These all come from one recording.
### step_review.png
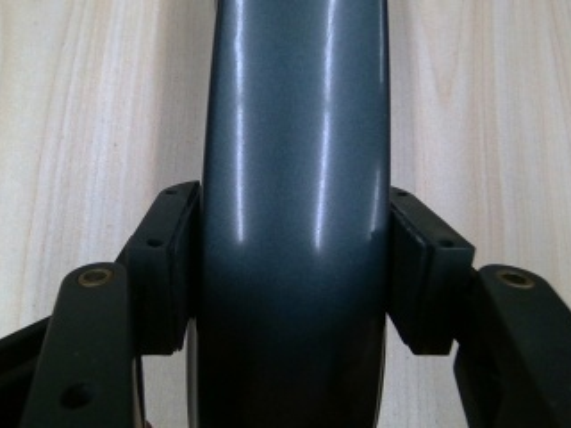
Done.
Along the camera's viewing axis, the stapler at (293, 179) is 8.3 centimetres out.
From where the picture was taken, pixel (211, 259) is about 8.3 centimetres away.
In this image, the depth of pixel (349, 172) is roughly 8.5 centimetres.
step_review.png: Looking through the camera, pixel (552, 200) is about 16.4 centimetres away.
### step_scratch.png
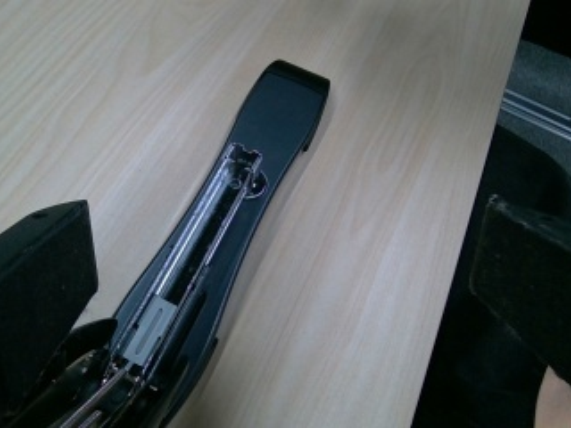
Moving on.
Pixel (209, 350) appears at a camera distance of 19.4 centimetres.
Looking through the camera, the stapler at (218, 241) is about 18.6 centimetres away.
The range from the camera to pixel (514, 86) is 122.0 centimetres.
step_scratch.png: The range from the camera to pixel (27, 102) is 24.3 centimetres.
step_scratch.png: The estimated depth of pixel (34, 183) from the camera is 22.2 centimetres.
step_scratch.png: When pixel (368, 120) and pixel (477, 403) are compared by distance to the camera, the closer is pixel (477, 403).
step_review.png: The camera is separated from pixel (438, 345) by 8.1 centimetres.
